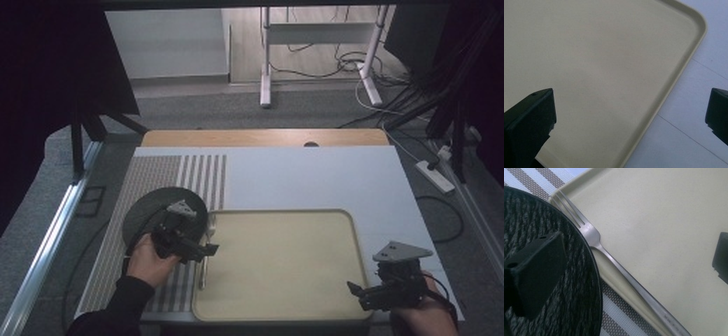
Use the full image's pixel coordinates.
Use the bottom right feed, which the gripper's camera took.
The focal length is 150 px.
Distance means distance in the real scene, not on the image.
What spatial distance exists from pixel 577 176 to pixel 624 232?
80 millimetres

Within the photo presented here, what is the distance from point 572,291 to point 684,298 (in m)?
0.109

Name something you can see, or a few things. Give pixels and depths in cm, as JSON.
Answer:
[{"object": "dark round mat", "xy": [579, 277], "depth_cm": 13.1}, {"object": "beige tray", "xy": [678, 220], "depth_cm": 17.7}, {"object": "metal fork", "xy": [621, 269], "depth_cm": 15.0}]

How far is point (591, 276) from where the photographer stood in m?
0.129

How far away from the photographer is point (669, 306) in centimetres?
14.8

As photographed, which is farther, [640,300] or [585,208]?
[585,208]

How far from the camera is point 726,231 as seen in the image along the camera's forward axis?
180mm

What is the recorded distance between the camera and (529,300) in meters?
0.064

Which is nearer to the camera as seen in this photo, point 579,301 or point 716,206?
point 579,301

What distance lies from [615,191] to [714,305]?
0.553 ft

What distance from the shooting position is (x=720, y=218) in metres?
0.185

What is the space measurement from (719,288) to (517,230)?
0.689ft

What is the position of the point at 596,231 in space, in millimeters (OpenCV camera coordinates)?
(-21, -22, 163)

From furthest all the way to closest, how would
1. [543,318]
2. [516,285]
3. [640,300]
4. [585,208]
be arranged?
1. [585,208]
2. [640,300]
3. [543,318]
4. [516,285]

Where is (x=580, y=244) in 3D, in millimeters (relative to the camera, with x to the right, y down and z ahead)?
(-31, -6, 137)

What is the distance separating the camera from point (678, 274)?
6.21 inches

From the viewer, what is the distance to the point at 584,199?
0.571ft

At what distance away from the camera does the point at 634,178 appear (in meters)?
0.189
